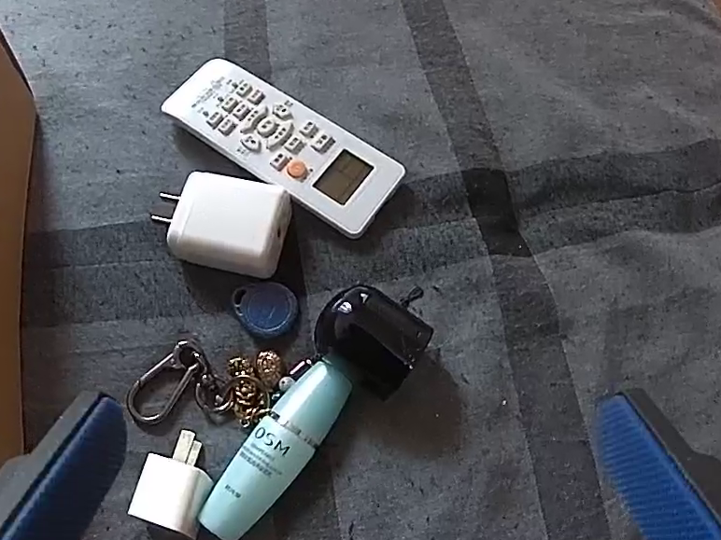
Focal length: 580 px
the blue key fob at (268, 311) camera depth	260 millimeters
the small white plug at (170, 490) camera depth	204 millimeters
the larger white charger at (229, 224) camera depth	259 millimeters
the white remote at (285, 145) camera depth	287 millimeters
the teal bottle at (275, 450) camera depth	215 millimeters
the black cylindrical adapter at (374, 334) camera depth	226 millimeters
